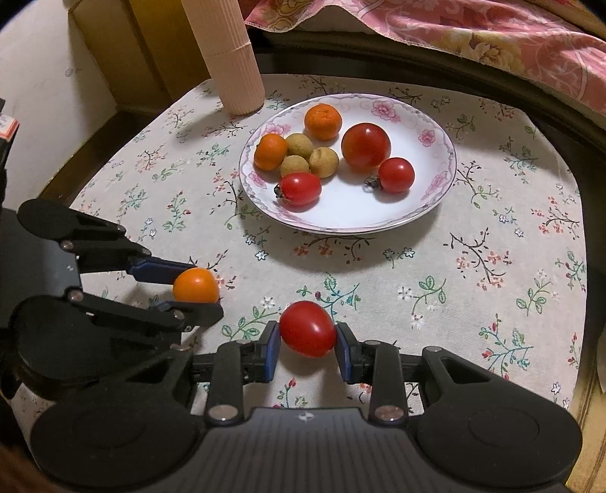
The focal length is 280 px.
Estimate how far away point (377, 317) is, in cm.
18.0
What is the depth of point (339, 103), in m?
0.262
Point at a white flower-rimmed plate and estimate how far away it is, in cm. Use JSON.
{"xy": [348, 208], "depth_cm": 21.7}
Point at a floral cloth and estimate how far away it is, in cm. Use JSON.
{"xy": [484, 278], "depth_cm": 17.6}
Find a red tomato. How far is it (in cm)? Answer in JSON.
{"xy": [308, 331], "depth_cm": 13.2}
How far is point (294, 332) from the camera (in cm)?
13.4
